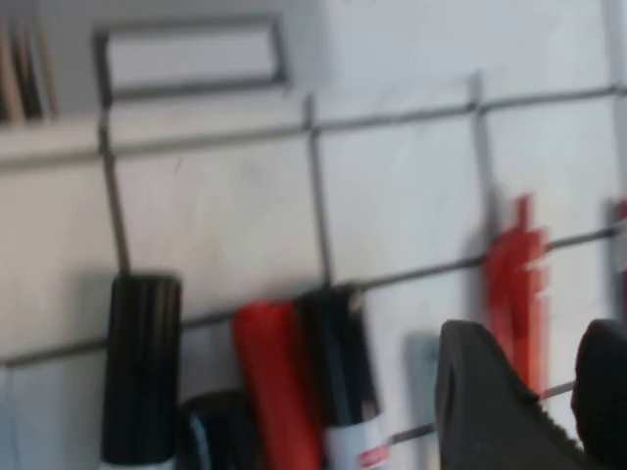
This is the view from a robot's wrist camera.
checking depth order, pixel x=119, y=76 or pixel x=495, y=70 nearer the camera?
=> pixel x=119, y=76
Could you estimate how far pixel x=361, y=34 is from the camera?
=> 15.6 centimetres
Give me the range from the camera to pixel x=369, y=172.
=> 15.9 centimetres
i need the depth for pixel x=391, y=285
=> 16.1 centimetres
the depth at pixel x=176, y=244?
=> 14.4 centimetres
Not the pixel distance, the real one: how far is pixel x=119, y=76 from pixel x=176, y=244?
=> 4.1 centimetres
